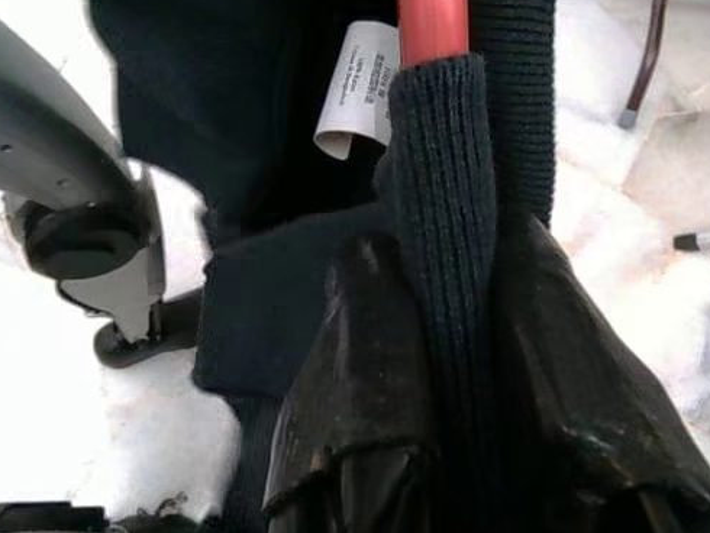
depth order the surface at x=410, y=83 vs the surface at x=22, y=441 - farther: the surface at x=22, y=441
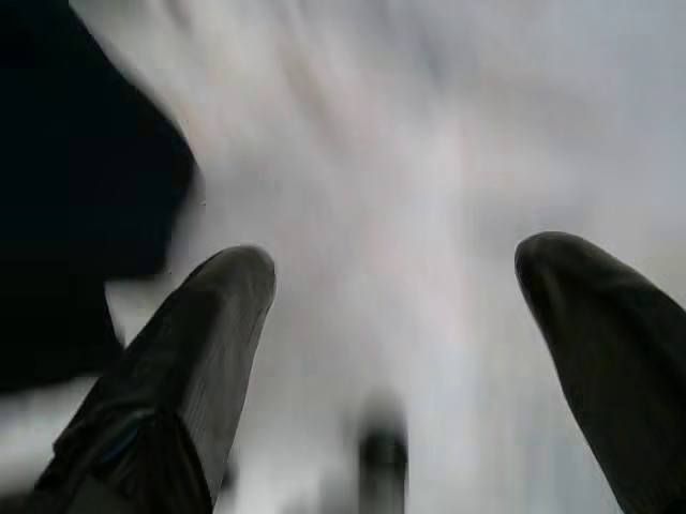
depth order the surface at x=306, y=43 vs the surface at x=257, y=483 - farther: the surface at x=306, y=43
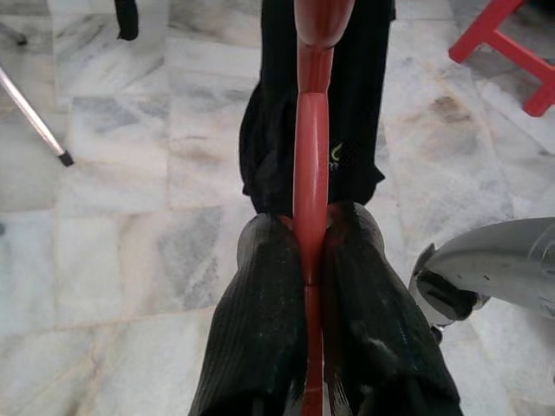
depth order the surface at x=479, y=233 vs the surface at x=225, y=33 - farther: the surface at x=225, y=33
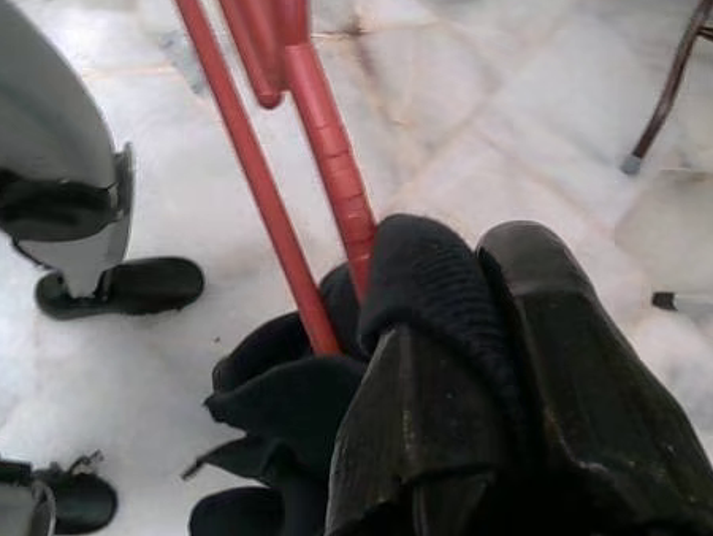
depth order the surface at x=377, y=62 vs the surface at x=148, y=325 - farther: the surface at x=377, y=62
